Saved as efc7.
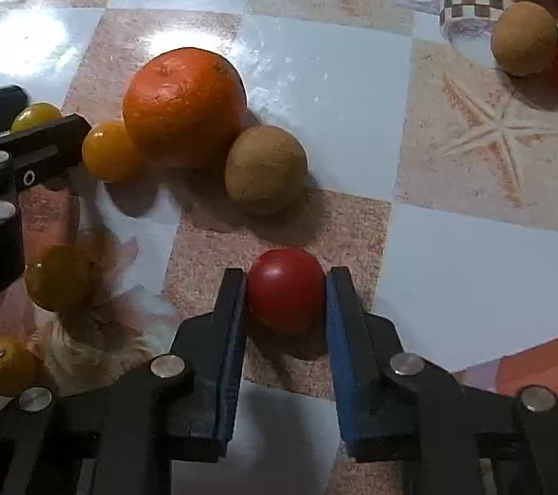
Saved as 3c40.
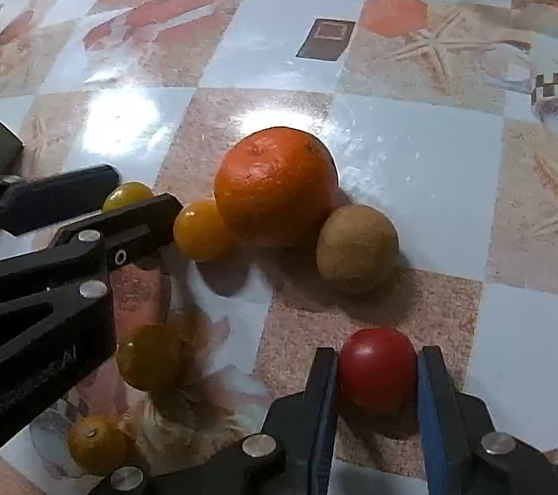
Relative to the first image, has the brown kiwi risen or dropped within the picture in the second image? dropped
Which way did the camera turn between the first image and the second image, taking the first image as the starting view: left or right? left
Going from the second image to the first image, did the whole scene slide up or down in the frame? up
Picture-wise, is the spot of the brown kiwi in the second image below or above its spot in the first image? below
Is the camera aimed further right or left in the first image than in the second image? right
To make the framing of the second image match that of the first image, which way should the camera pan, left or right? right
